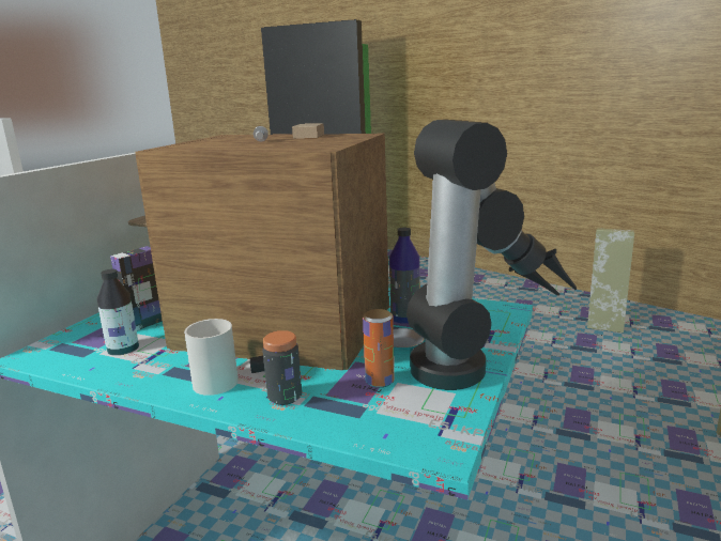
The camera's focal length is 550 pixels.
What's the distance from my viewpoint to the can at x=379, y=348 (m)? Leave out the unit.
0.970
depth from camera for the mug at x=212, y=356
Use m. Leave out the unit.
0.979
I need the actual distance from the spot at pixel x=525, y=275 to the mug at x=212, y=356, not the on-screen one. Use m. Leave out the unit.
0.620
